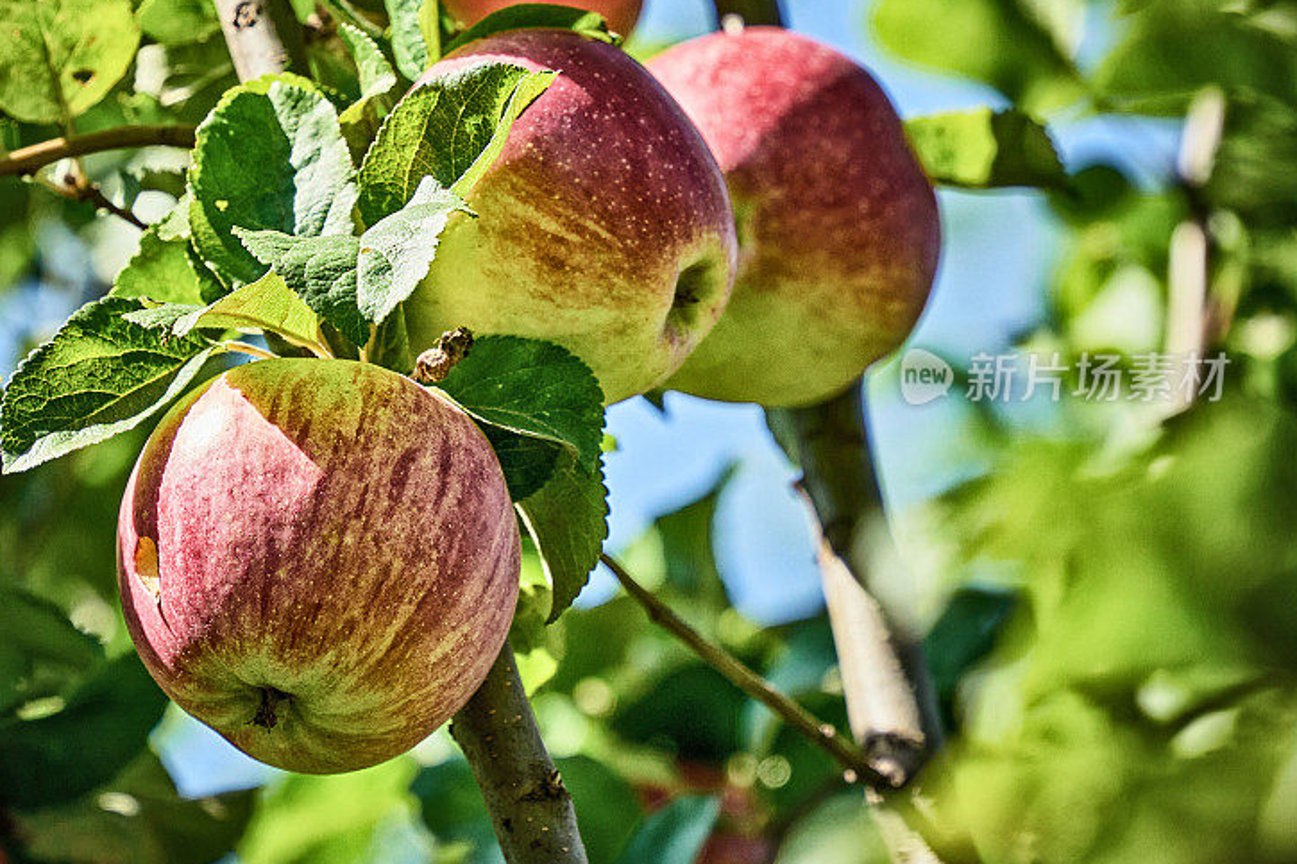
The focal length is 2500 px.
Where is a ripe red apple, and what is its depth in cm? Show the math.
Position in the image: (319, 562)
Edge pixels: (251, 365), (383, 759)
Apparent size = √((383 - 251)² + (759 - 365)²) = 416 px
Physical size ≈ 7.4 cm
Distance from the camera = focal length × physical size / apparent size = 2500 × 7.4 / 416 = 44.5 cm
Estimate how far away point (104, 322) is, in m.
0.461
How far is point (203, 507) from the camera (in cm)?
44.5
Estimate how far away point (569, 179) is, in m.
0.491
